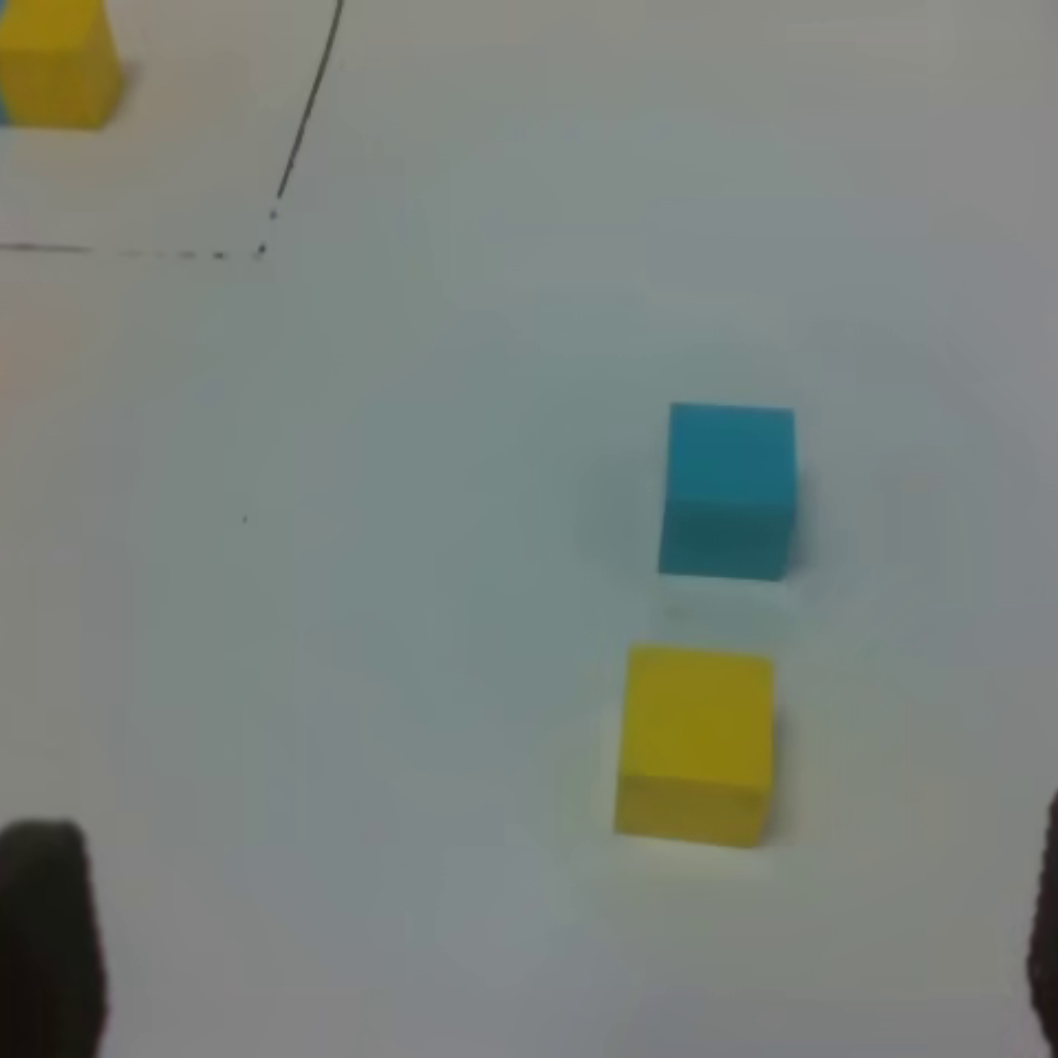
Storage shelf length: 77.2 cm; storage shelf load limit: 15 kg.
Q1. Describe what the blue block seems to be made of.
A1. It seems to be made of plastic or painted wood, though the blurry view makes it hard to be certain.

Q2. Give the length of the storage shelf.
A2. 77.2 cm

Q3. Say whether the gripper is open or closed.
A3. The gripper is open, with its fingers far apart at either side of the view.

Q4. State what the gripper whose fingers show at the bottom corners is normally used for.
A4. Grasping and moving objects

Q5. Estimate the yellow cube at (697,743)'s real width, not how big it looks in the image.
A5. It measures about 40 mm.

